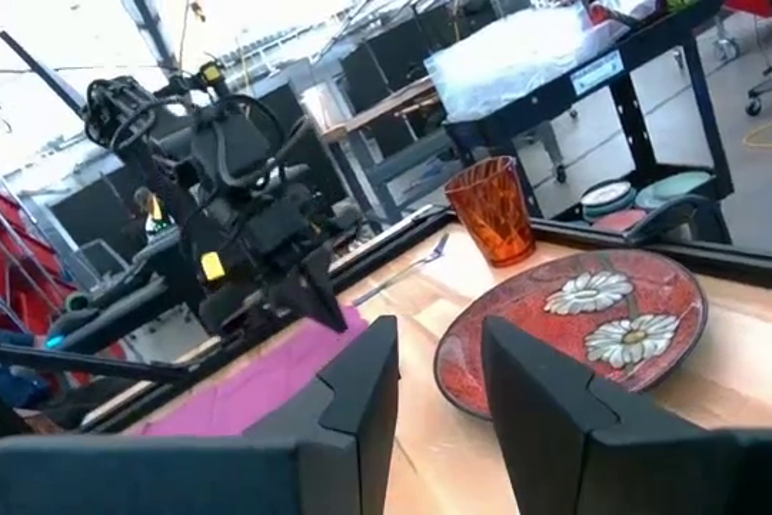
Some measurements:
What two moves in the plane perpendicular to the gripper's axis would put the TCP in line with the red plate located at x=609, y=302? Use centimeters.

16.8 to the right, 11.7 down

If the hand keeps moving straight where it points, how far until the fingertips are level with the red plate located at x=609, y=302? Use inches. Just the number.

10.2

